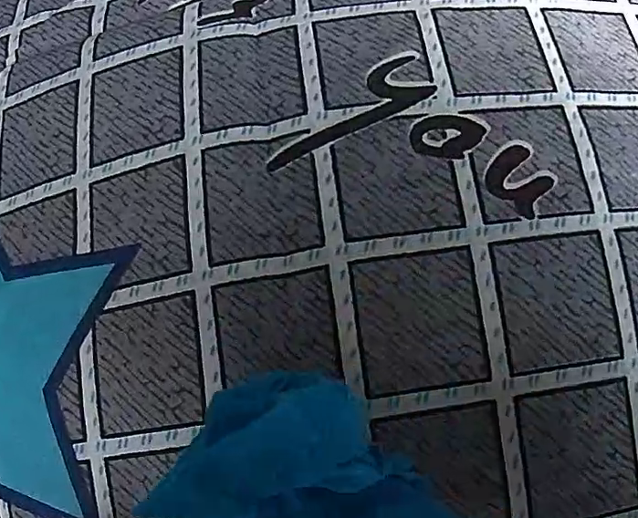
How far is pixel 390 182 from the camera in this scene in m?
0.158

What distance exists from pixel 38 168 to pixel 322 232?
0.102 m

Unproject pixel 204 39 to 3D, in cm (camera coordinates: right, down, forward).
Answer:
(-3.9, -7.6, 17.9)

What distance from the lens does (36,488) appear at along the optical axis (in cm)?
14.5

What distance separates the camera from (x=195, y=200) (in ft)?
0.532

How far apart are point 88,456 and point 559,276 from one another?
14.4 cm

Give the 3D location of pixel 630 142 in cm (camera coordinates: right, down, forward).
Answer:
(9.6, -4.1, 15.6)

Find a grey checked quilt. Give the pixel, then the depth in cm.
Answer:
[473,214], 15.3 cm

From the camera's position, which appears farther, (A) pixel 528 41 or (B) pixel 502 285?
(A) pixel 528 41

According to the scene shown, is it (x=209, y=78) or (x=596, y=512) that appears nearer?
(x=596, y=512)

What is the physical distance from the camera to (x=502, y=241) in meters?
0.151

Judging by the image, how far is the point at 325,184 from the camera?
15.9 centimetres

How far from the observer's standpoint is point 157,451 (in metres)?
0.145

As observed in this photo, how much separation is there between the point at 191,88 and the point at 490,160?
0.096 meters

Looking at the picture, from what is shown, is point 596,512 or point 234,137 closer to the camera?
point 596,512

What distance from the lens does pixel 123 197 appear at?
6.58 inches

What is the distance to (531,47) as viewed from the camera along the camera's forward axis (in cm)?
16.8

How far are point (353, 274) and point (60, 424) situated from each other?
9.7cm
